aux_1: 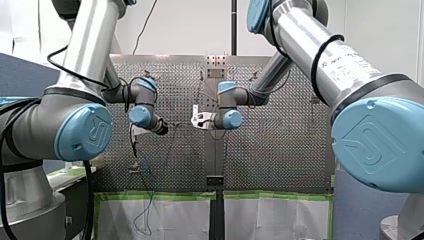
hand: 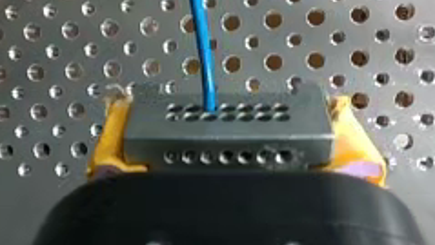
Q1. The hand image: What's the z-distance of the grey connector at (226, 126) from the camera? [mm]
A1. Estimated at 114mm.

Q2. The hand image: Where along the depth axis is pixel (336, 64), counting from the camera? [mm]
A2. 260mm, roughly.

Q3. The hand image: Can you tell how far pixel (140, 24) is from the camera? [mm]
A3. About 270mm from the camera.

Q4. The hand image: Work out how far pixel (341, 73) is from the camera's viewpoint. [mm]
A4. 260mm, roughly.

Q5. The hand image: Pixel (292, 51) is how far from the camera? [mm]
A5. 262mm, roughly.

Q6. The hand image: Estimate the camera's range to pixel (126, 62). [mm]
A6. Looks like 272mm.

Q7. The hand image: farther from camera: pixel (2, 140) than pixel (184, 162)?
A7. yes

